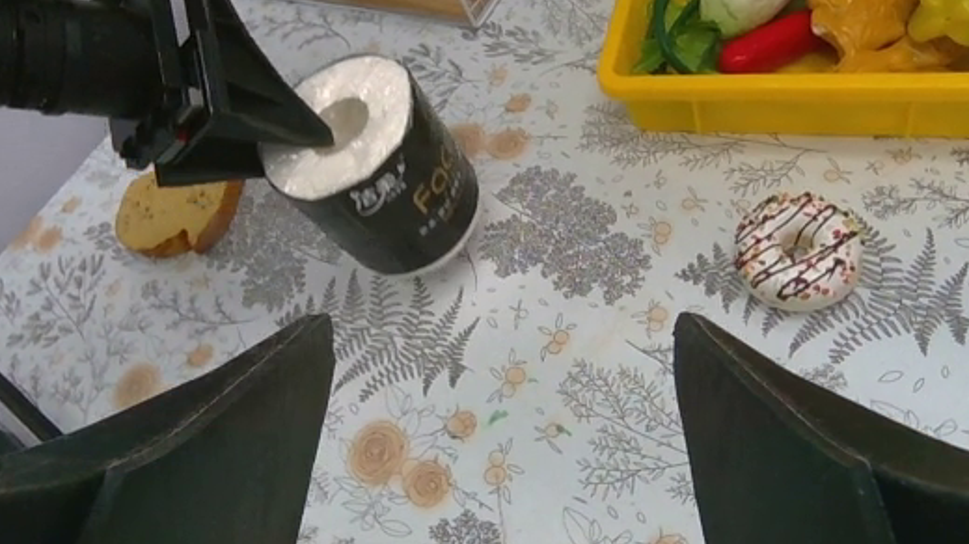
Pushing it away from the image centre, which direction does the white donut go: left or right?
right
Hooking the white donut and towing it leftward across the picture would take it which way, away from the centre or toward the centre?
toward the centre
